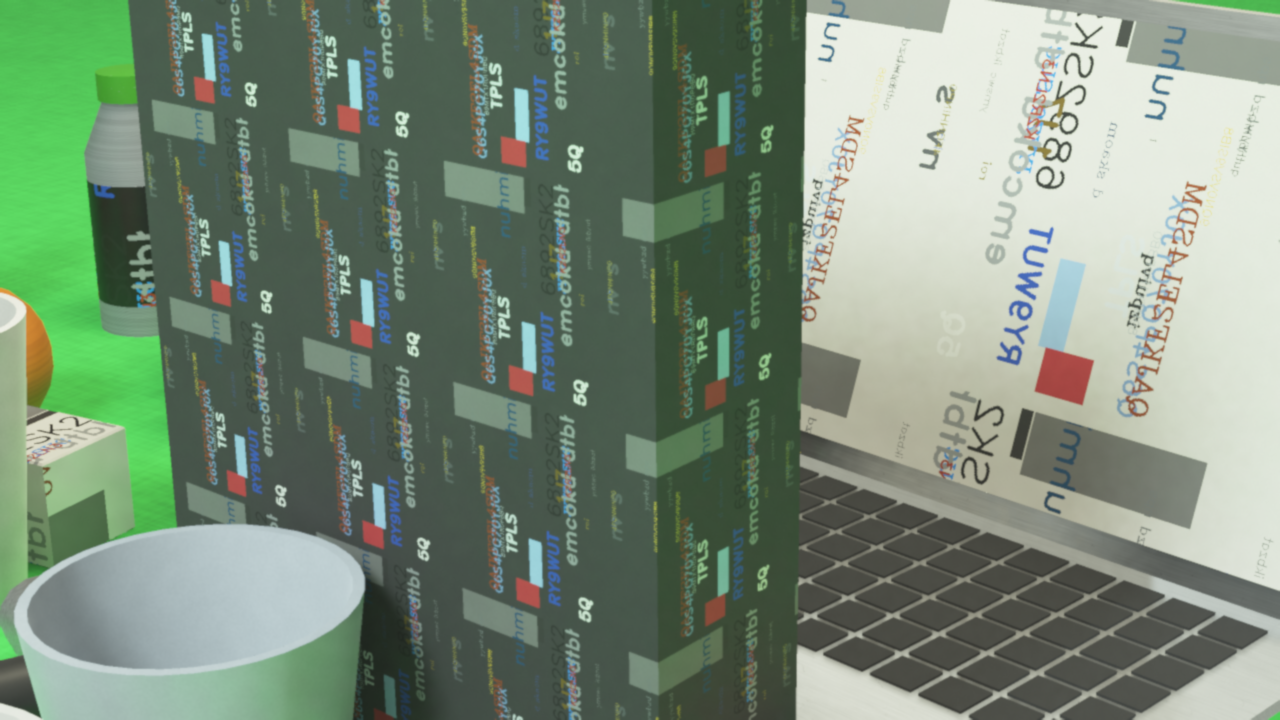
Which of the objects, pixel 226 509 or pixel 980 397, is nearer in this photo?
pixel 226 509

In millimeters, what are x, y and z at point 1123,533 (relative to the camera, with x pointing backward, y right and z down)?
(-721, 167, 60)

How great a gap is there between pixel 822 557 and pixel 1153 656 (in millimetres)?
123

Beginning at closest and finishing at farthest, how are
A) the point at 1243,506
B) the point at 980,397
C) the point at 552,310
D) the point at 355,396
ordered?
1. the point at 552,310
2. the point at 355,396
3. the point at 1243,506
4. the point at 980,397

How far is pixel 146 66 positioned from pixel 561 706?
0.202 meters

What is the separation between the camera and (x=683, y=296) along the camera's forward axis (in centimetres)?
46.5

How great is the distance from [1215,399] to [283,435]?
32.2 cm

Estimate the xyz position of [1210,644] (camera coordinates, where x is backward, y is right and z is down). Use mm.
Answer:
(-662, 181, 90)

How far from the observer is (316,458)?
55.1 centimetres

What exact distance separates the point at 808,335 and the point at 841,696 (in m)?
0.218

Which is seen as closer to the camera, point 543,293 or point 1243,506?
point 543,293

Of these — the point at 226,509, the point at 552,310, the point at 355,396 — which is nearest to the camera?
the point at 552,310

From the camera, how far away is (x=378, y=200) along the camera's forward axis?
50.8 cm

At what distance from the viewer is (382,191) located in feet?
1.662

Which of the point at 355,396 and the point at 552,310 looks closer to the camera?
the point at 552,310

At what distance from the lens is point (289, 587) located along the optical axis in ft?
1.826

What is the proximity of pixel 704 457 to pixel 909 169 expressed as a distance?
338 millimetres

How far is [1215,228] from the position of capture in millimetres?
708

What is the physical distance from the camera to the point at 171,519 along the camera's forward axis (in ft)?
2.615

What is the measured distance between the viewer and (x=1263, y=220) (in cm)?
69.6

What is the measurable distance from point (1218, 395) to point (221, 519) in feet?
1.094

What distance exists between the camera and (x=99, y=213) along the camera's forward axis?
0.988m

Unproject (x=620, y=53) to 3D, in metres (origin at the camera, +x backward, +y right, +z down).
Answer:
(-0.445, -0.004, -0.065)
